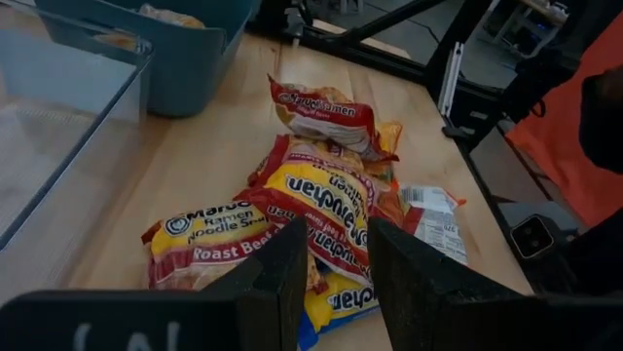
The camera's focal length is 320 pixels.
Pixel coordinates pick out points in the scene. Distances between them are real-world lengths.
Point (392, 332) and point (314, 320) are 0.157 meters apart.
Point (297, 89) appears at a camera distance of 0.326 meters.
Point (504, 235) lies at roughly 0.427 meters from the camera.
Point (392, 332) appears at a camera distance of 0.084 meters.
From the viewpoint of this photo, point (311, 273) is 0.228 meters away.
